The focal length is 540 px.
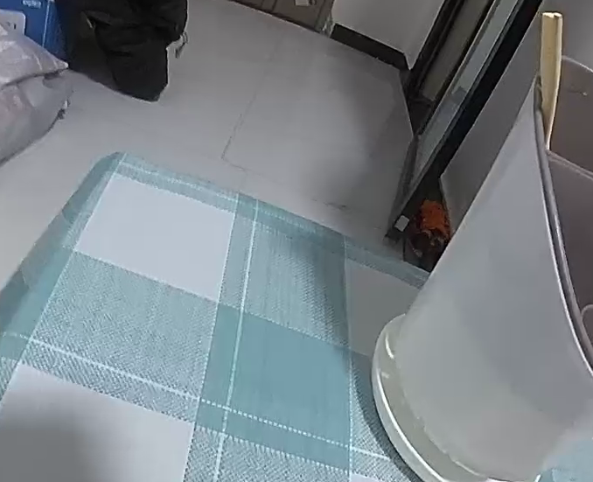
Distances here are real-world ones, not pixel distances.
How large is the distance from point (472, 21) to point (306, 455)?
185.5 cm

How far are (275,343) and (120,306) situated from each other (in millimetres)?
75

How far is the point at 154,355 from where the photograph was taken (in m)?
0.216

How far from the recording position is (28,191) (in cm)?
86.2

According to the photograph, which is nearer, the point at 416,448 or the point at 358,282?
the point at 416,448

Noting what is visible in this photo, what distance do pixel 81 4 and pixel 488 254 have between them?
1077 mm

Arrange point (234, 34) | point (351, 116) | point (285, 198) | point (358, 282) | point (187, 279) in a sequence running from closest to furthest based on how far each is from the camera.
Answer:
point (187, 279), point (358, 282), point (285, 198), point (351, 116), point (234, 34)

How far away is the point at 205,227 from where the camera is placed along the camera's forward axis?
295 mm

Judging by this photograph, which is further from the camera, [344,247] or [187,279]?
[344,247]

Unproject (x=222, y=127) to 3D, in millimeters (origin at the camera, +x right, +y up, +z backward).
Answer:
(-168, 278, -1292)

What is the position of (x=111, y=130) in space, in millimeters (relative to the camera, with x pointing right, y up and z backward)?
(-383, 248, -1104)

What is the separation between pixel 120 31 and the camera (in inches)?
42.78

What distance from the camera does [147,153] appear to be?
1.086 m

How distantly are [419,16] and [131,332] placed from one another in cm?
237.5

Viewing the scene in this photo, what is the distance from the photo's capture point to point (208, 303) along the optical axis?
0.252 meters

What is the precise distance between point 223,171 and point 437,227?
18.85 inches

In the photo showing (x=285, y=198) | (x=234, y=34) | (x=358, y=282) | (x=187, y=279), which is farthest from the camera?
(x=234, y=34)

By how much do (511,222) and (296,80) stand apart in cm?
163.7

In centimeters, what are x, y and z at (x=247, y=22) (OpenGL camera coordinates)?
(-14.6, 89.5, -208.0)

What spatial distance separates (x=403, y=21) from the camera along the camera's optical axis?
2275 millimetres

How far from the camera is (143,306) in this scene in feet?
0.766

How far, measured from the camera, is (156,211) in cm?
28.7

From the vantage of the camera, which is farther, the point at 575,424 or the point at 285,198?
the point at 285,198
